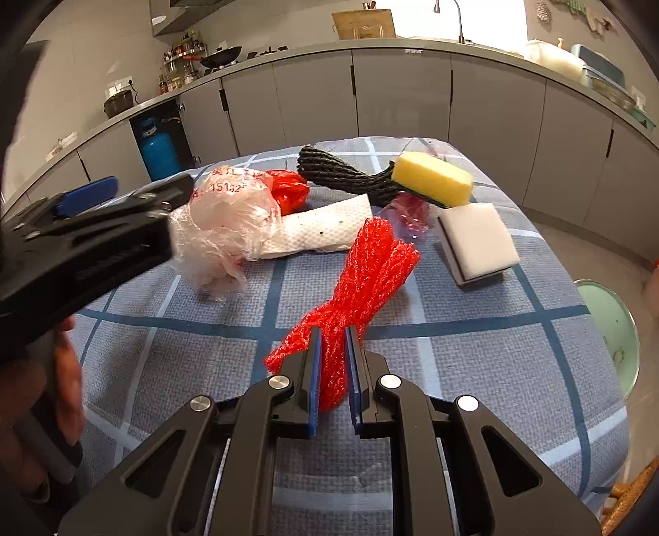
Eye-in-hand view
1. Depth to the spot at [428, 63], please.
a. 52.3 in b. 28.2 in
b
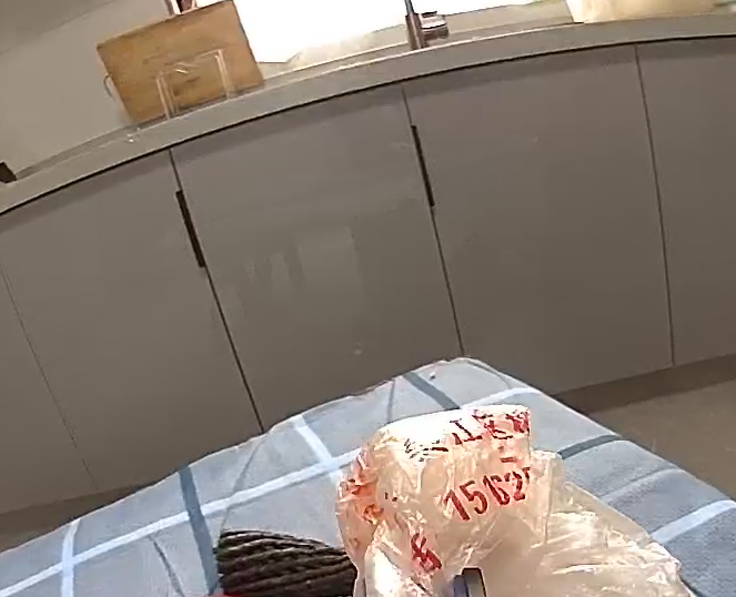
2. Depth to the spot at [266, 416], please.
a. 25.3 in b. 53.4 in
b
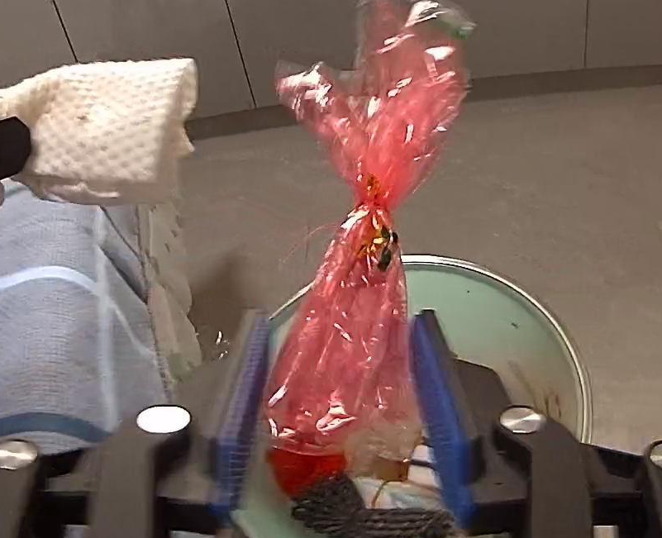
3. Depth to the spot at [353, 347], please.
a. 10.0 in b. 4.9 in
b
